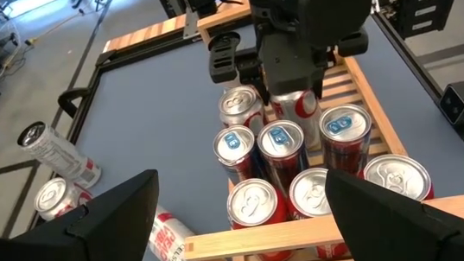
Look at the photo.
Question: A gripper starting at the camera moves straight at a fixed speed. Which of the silver can near x=60, y=195 or the silver-topped can near x=392, y=170 takes less time to reach?
Answer: The silver-topped can

Question: Suppose a leash fixed at the camera lets a toy go as far as the silver can near x=60, y=195 at most. Could the toy get to the silver-topped can near x=392, y=170?
Answer: Yes

Question: If someone pokes the left side of the silver can near x=60, y=195 from the camera's perspective, does it slide closer or farther with respect to the silver-topped can near x=392, y=170?
Answer: Closer

Question: Scanning the camera image from right to left, does the silver-topped can near x=392, y=170 show up later than the gripper?
Answer: No

